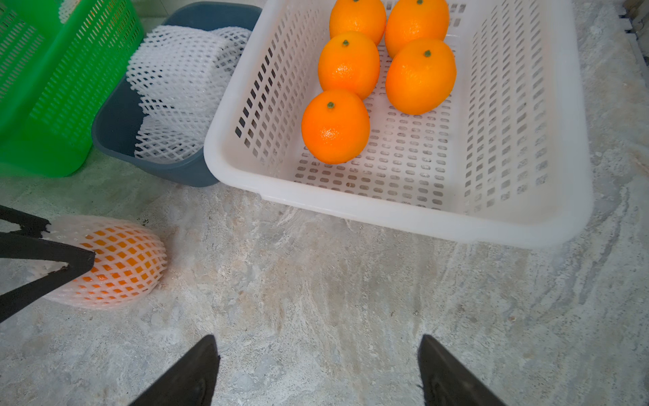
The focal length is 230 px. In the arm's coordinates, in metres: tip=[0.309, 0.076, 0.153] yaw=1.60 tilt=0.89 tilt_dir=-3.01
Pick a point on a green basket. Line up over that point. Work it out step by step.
Green basket: at (64, 62)
Spot straight below the gripper: (332, 333)
Offset right in the image ≈ -0.333 m
Offset up in the image ≈ 0.290 m
Image right, in the arm's axes = (cos(yaw), sin(yaw)) = (cos(1.60), sin(1.60)) = (-0.029, 1.000)
Image up, in the arm's axes = (-sin(yaw), cos(yaw)) = (-1.000, -0.029)
Move = offset right × image right + offset up × image up = -0.333 × (-0.029, 1.000) + 0.290 × (-1.000, -0.029) = (-0.280, -0.341) m
Target = tip + move = (0.309, 0.076) + (-0.280, -0.341) = (0.029, -0.265) m
Length of the move = √((-0.280)² + (-0.341)²) = 0.441 m
Lined up to begin with (within 0.02 m)? 0.441 ≥ 0.02, so no
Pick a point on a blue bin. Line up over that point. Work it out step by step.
Blue bin: at (120, 116)
Spot straight below the gripper: (332, 333)
Offset right in the image ≈ -0.260 m
Offset up in the image ≈ 0.229 m
Image right, in the arm's axes = (cos(yaw), sin(yaw)) = (cos(1.60), sin(1.60)) = (-0.029, 1.000)
Image up, in the arm's axes = (-sin(yaw), cos(yaw)) = (-1.000, -0.029)
Move = offset right × image right + offset up × image up = -0.260 × (-0.029, 1.000) + 0.229 × (-1.000, -0.029) = (-0.221, -0.267) m
Target = tip + move = (0.309, 0.076) + (-0.221, -0.267) = (0.088, -0.191) m
Length of the move = √((-0.221)² + (-0.267)²) = 0.347 m
Lined up to begin with (within 0.02 m)? 0.347 ≥ 0.02, so no
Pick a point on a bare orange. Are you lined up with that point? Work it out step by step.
Bare orange: at (422, 73)
Spot straight below the gripper: (332, 333)
Offset right in the image ≈ 0.104 m
Offset up in the image ≈ 0.237 m
Image right, in the arm's axes = (cos(yaw), sin(yaw)) = (cos(1.60), sin(1.60)) = (-0.029, 1.000)
Image up, in the arm's axes = (-sin(yaw), cos(yaw)) = (-1.000, -0.029)
Move = offset right × image right + offset up × image up = 0.104 × (-0.029, 1.000) + 0.237 × (-1.000, -0.029) = (-0.240, 0.097) m
Target = tip + move = (0.309, 0.076) + (-0.240, 0.097) = (0.069, 0.173) m
Length of the move = √((-0.240)² + 0.097²) = 0.259 m
Lined up (within 0.02 m)? 0.259 ≥ 0.02, so no
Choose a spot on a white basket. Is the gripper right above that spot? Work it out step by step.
White basket: at (476, 171)
Spot straight below the gripper: (332, 333)
Offset right in the image ≈ 0.149 m
Offset up in the image ≈ 0.140 m
Image right, in the arm's axes = (cos(yaw), sin(yaw)) = (cos(1.60), sin(1.60)) = (-0.029, 1.000)
Image up, in the arm's axes = (-sin(yaw), cos(yaw)) = (-1.000, -0.029)
Move = offset right × image right + offset up × image up = 0.149 × (-0.029, 1.000) + 0.140 × (-1.000, -0.029) = (-0.144, 0.145) m
Target = tip + move = (0.309, 0.076) + (-0.144, 0.145) = (0.165, 0.221) m
Length of the move = √((-0.144)² + 0.145²) = 0.204 m
Lined up (within 0.02 m)? 0.204 ≥ 0.02, so no
